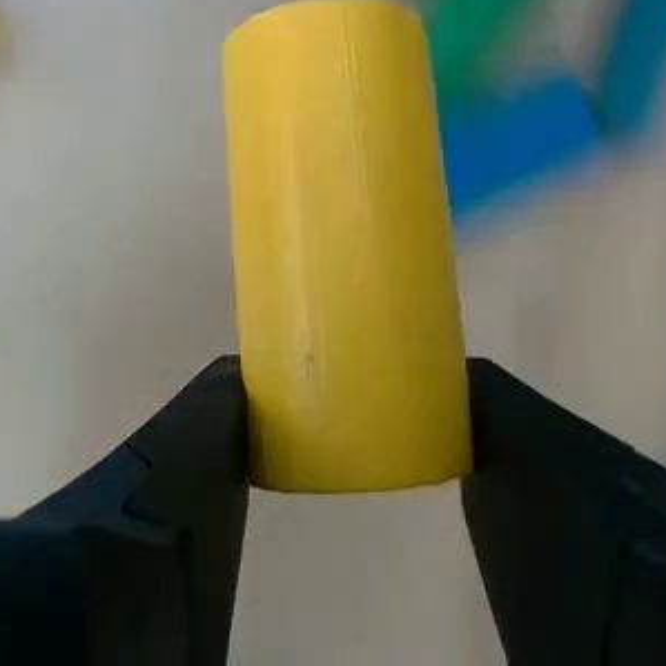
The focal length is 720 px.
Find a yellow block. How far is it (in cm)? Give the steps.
Pixel: (341, 234)
Edge pixels: (326, 1), (362, 488)
Size in pixels = sqrt((362 - 326)^2 + (488 - 1)^2) = 488 px
True size ≈ 6.0 cm
Depth = focal length * true size / size in pixels = 720 * 6.0 / 488 = 8.9 cm
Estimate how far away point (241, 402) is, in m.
0.090
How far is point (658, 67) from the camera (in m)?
0.241
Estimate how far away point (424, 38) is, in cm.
9.9
